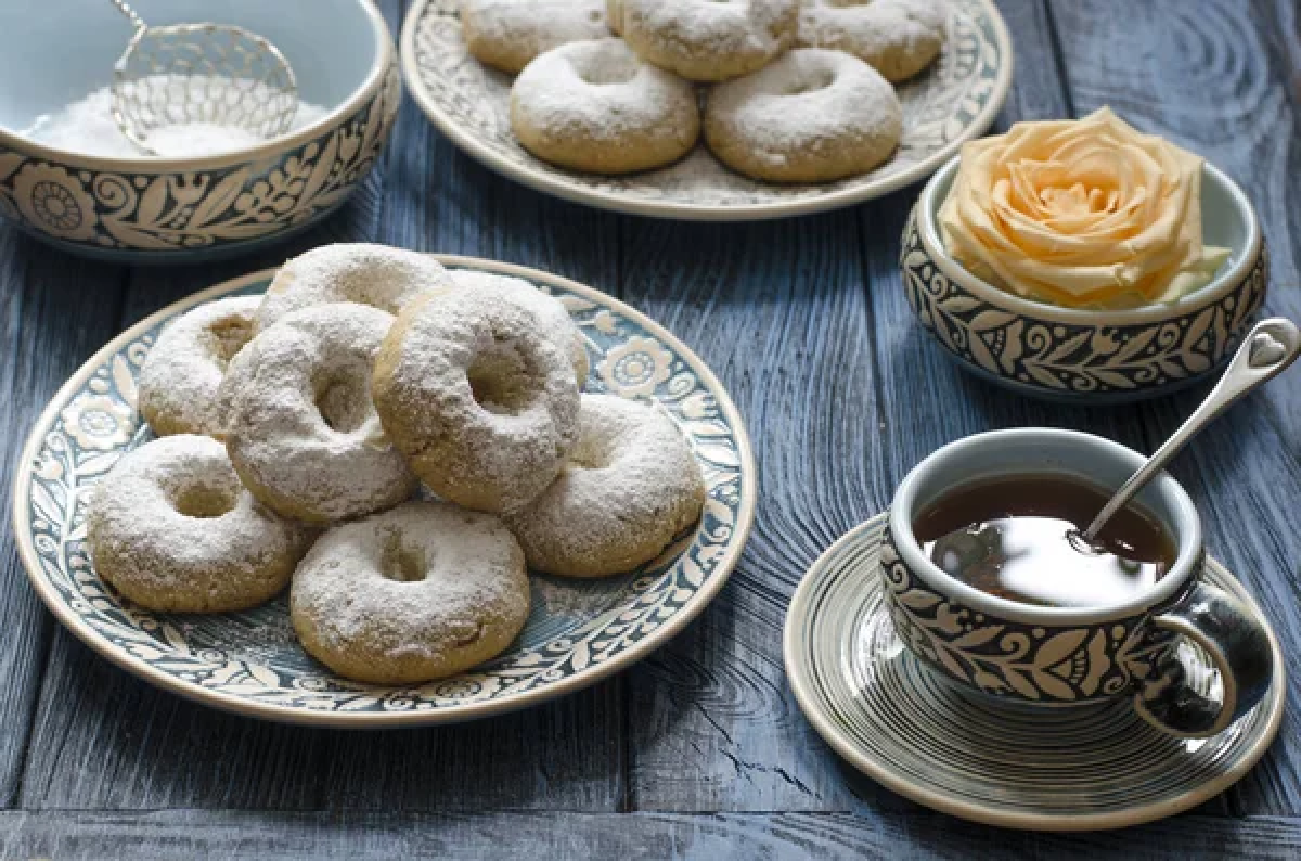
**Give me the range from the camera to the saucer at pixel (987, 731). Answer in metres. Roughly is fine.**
approximately 0.74 m

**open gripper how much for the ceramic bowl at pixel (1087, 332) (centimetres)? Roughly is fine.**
approximately 11 cm

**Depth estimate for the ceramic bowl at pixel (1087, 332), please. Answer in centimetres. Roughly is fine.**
approximately 84 cm

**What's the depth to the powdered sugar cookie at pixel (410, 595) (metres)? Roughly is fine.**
approximately 0.74 m

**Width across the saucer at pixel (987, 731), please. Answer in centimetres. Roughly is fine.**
approximately 13 cm

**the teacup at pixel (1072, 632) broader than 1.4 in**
yes

